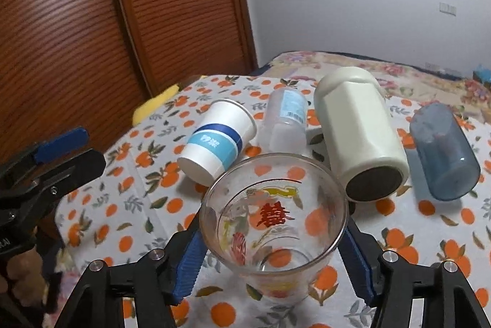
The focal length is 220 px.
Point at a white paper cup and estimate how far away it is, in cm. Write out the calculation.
Position in the image: (227, 125)
Endpoints: (189, 176), (243, 106)
Size in the image = sqrt((243 - 189)^2 + (176 - 106)^2) = 88 px
Physical size ≈ 9.9 cm
Depth = focal length * physical size / size in the image = 220 * 9.9 / 88 = 24.8 cm
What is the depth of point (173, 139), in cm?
32.4
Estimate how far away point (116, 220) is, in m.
0.214
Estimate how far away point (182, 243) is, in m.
0.083
